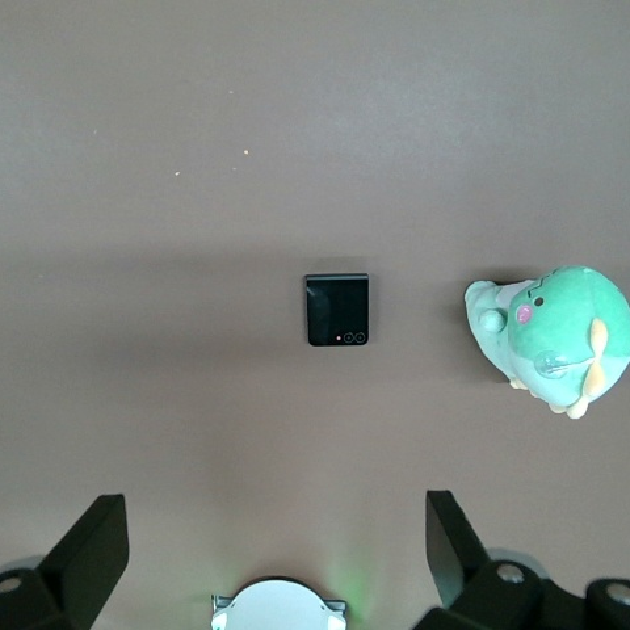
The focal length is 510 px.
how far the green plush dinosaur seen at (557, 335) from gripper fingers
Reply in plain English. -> The green plush dinosaur seen at (557, 335) sits 334 millimeters from the gripper's fingertips.
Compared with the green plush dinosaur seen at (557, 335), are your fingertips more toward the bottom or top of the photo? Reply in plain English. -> The fingertips are closer to the bottom edge than the green plush dinosaur seen at (557, 335).
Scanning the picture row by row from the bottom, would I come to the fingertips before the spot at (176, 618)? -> No.
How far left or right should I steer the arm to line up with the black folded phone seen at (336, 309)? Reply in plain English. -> Relative to the jaws, the side-to-side position of the black folded phone seen at (336, 309) is 45 millimeters to the right.
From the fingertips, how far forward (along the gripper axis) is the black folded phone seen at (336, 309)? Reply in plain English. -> The approach-axis offset between the TCP and the black folded phone seen at (336, 309) is 424 millimeters.
